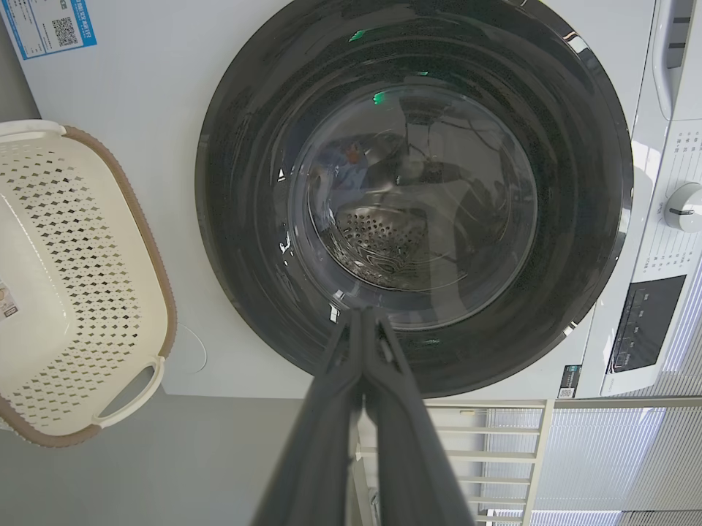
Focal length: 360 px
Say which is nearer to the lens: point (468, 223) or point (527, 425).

point (468, 223)

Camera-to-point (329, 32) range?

about 30.2cm

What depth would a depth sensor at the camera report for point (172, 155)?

about 40.6cm

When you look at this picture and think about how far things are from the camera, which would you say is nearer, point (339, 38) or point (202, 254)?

point (339, 38)

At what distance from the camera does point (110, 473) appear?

about 51.2cm

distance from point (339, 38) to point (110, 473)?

about 63.2cm

